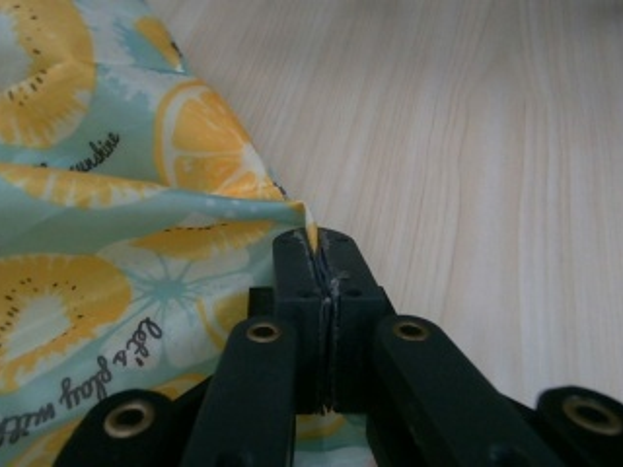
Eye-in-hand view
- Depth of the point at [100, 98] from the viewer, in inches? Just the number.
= 6.2
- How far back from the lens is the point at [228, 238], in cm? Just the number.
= 13.5
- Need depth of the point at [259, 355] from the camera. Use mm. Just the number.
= 68
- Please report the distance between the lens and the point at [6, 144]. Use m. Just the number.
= 0.156
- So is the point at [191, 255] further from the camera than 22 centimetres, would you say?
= no
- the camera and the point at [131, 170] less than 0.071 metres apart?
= no
